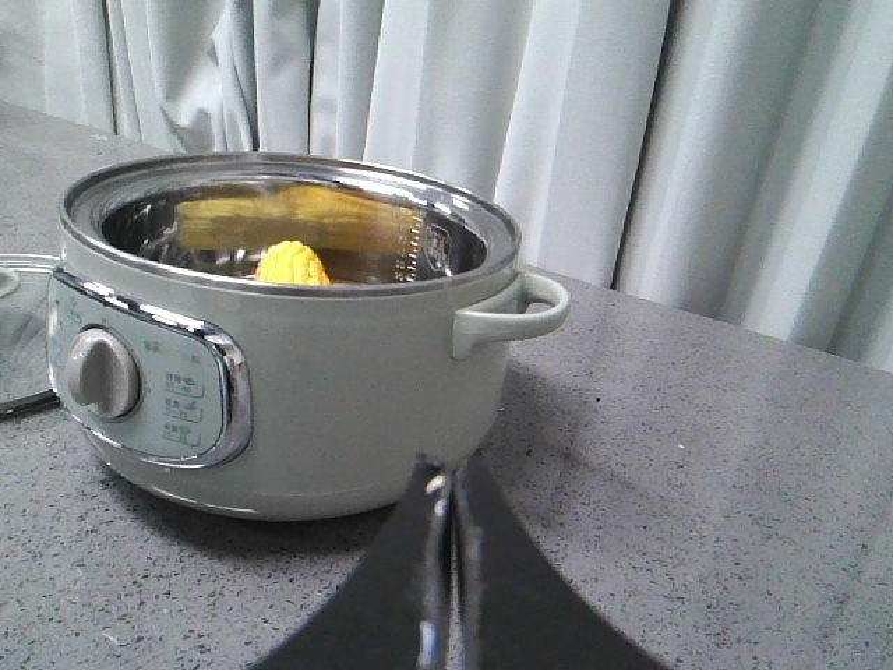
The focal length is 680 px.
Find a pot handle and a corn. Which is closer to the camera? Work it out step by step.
Pot handle: pixel (491, 320), depth ~ 30.5 cm
Corn: pixel (289, 261), depth ~ 41.6 cm
Compare the depths: 30.5 < 41.6
Closer to the camera: pot handle
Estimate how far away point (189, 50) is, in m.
0.929
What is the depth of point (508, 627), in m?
0.068
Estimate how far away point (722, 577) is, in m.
0.350
